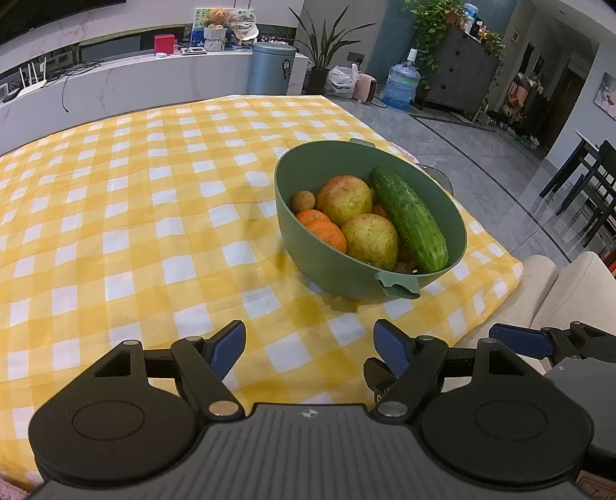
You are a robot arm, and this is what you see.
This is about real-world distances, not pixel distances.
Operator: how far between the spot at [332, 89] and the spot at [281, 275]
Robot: ~209.3 cm.
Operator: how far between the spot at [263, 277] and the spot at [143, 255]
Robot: ~12.5 cm.
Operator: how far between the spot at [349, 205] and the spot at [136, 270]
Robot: ~22.4 cm.
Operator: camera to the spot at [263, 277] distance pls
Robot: ~27.0 cm.
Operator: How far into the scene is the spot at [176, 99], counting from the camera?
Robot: ~137.0 cm.
